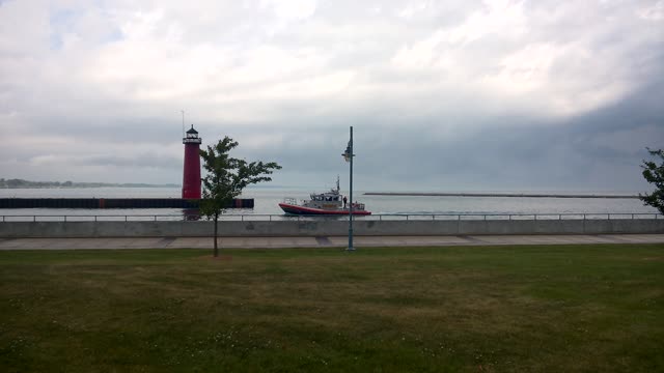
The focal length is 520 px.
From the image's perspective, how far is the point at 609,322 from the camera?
1036cm

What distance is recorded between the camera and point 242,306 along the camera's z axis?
37.1 ft

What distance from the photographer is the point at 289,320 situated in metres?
10.4

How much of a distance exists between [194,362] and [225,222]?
24718 mm

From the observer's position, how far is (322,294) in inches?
494

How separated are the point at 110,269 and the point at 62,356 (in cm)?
723

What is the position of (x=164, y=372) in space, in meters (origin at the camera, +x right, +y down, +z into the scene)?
(-2.71, 3.01, 8.34)

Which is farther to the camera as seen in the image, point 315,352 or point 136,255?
point 136,255

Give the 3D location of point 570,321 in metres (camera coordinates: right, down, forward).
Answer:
(4.82, 2.74, 10.42)

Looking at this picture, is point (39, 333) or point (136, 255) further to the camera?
point (136, 255)

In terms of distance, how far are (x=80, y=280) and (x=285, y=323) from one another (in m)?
6.36

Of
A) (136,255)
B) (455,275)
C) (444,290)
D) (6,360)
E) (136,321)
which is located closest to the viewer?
(6,360)

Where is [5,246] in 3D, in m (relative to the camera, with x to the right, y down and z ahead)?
(-17.36, 3.17, 27.41)

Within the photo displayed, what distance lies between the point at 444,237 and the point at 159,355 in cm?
2593

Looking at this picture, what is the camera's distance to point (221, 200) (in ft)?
77.3

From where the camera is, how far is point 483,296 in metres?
12.5

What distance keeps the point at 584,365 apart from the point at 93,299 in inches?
388

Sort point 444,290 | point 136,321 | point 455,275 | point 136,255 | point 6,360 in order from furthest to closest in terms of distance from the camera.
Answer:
point 136,255 > point 455,275 > point 444,290 > point 136,321 > point 6,360

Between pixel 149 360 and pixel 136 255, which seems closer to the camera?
pixel 149 360

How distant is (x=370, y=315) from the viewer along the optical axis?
10773mm

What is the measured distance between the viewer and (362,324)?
10.2 m

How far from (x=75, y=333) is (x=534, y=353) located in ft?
27.3

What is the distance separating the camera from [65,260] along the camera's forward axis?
64.6ft
